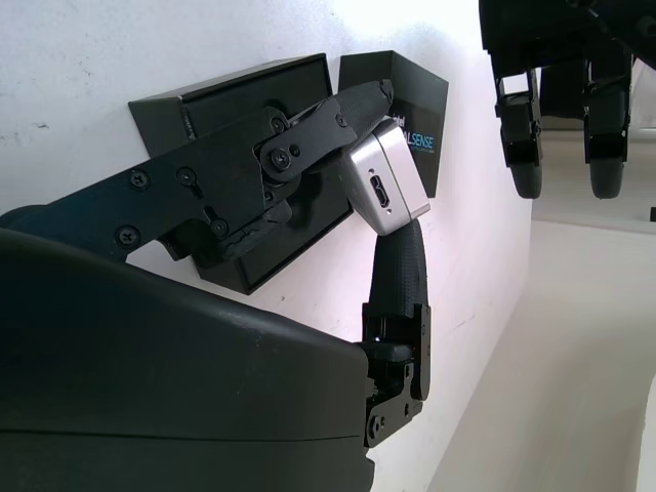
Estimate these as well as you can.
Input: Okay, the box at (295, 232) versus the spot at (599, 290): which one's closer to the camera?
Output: box at (295, 232)
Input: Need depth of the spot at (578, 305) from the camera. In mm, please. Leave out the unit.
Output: 998
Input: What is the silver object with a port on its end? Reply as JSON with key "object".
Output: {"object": "small silver electronic device, possibly a camera"}
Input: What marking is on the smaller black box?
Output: It has printed lettering in white and blue, partly hidden, with "SENSE" readable.
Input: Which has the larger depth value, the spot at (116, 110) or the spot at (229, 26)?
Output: spot at (229, 26)
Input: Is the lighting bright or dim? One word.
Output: Bright
